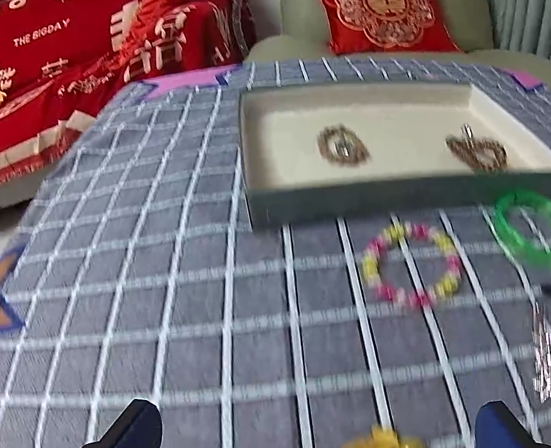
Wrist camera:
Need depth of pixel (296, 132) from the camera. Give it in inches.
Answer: Around 14.9 in.
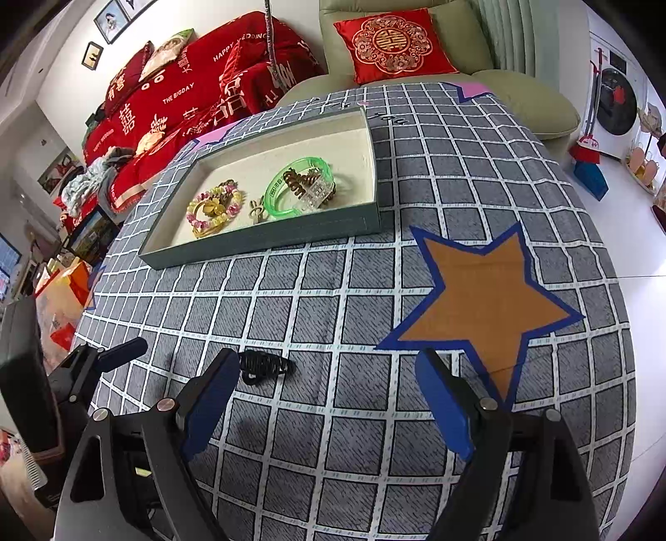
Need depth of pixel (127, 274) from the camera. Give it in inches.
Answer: Around 12.2 in.
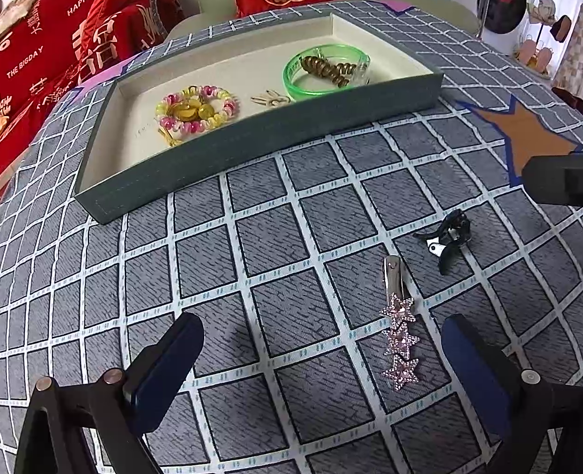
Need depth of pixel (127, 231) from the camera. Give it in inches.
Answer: Around 6.8 in.
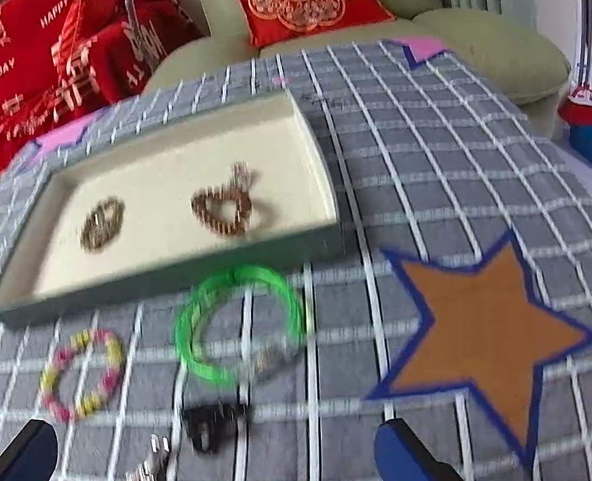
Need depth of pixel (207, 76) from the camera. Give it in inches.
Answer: Around 20.9 in.
